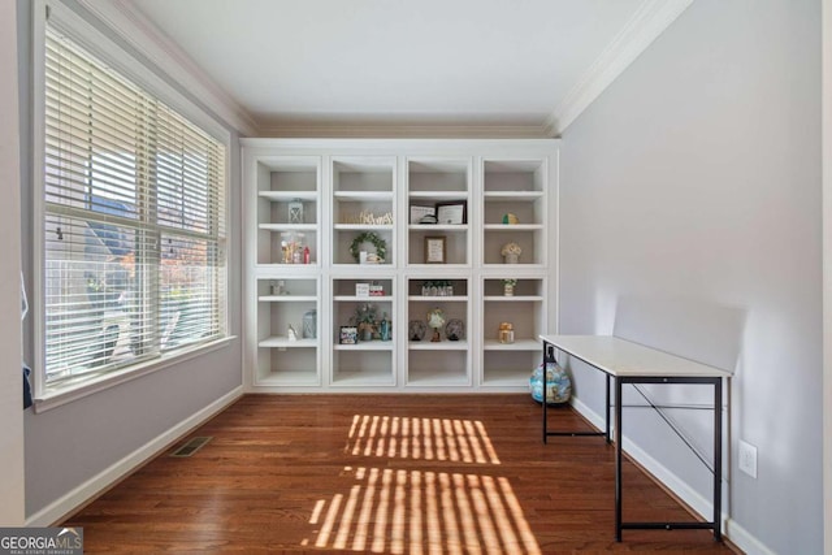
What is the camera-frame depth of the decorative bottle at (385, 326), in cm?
361.7
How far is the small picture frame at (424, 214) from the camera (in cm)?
353.7
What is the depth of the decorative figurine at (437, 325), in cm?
357.2
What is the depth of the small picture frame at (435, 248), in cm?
357.0
